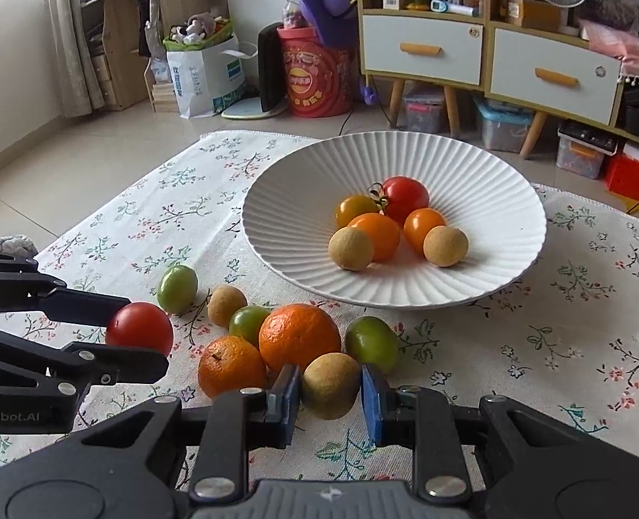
Along the camera's viewing axis, the small tan round fruit at (329, 385) is 13 centimeters out.
The camera is separated from the point at (131, 331) by 17 centimeters.
Relative to the camera, the point at (238, 83) sits at a depth of 151 centimeters.
The depth of the point at (559, 242) is 27 centimeters.
Relative to the camera, the point at (308, 4) sits at a depth of 104 centimeters.
The distance from the camera to the point at (286, 108) comes out to 141 centimeters.
Measured from the camera, the farther of the point at (142, 198) and the point at (397, 332) is the point at (142, 198).
The vector from the small tan round fruit at (329, 385) to the point at (238, 83) has a length of 163 centimeters.
